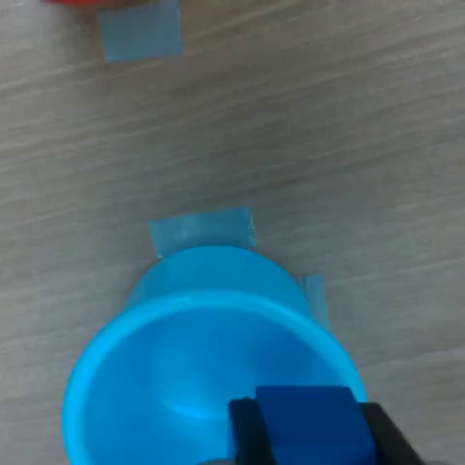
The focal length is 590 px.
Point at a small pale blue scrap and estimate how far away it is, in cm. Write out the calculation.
Pixel: (143, 31)
Edges: (102, 35), (180, 25)
Size in pixels = √((180 - 102)² + (35 - 25)²) = 79 px
Real size ≈ 3.0 cm
Depth = focal length · real size / size in pixels = 590 · 3.0 / 79 = 22.4 cm
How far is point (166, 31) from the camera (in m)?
0.23
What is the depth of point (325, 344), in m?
0.18
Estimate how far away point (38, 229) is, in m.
0.26
